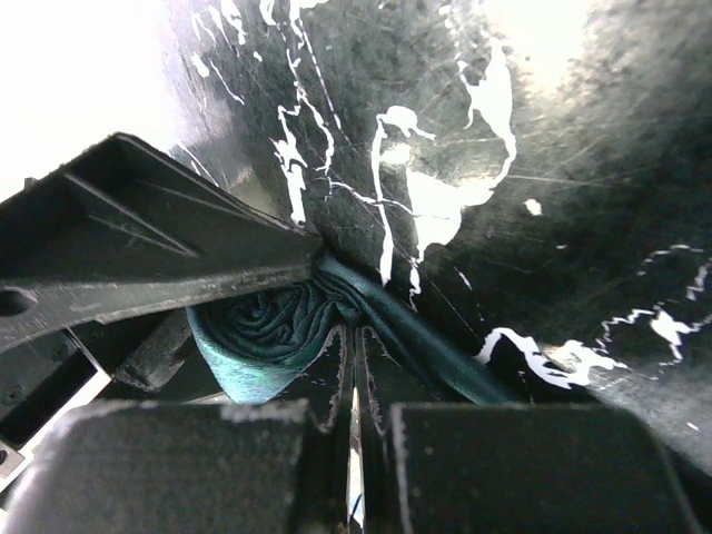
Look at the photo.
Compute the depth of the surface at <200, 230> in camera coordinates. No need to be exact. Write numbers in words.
Five inches.
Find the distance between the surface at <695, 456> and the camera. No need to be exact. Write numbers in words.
Three inches.
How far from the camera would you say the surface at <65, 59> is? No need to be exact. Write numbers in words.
Eight inches.
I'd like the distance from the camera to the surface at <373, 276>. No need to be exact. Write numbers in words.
Five inches.
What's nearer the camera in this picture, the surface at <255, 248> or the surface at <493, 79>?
The surface at <493, 79>.
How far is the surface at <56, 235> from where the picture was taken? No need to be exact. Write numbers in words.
Five inches.
